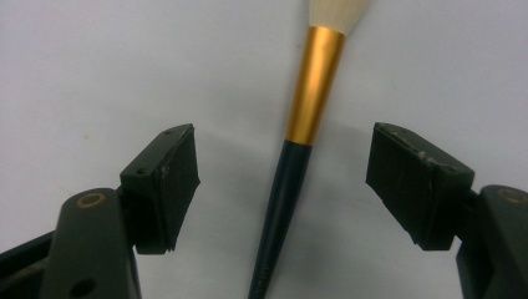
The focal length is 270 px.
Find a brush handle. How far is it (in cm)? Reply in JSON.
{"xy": [295, 152], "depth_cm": 11.3}
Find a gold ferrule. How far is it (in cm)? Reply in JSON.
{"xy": [325, 40], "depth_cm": 10.4}
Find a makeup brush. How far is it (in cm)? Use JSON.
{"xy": [334, 14], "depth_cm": 10.3}
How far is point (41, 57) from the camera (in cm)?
13.1
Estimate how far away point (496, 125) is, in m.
0.109
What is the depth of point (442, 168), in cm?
6.7
